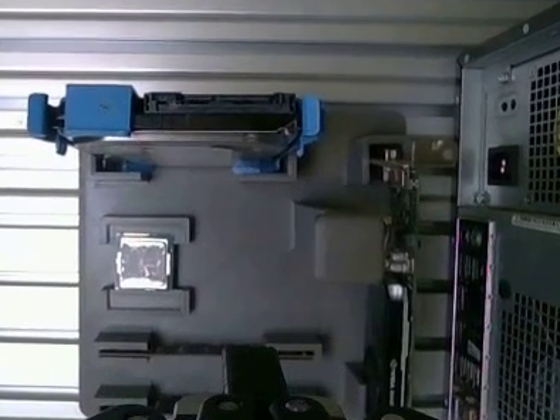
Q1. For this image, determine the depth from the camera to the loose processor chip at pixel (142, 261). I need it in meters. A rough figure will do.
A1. 0.35 meters.

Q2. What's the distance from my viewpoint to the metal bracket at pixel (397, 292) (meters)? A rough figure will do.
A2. 0.31 meters.

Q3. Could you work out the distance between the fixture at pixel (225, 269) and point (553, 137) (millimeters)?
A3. 204 millimeters.

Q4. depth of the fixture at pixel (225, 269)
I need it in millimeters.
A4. 371 millimeters.

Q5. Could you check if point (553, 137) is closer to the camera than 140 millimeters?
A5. No.

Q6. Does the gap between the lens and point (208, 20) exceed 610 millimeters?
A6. No.

